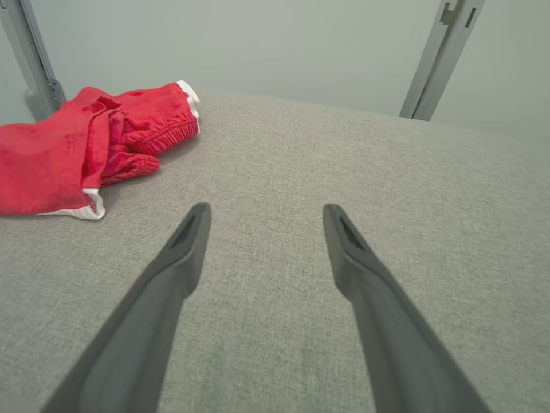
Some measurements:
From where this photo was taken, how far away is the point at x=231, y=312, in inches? 6.7 in
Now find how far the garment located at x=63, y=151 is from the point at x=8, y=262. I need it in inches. 3.5 in
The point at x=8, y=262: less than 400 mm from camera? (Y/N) Y
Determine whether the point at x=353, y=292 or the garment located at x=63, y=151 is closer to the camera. The point at x=353, y=292
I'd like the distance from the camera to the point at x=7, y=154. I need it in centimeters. 20.6 cm
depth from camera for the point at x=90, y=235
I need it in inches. 7.9 in
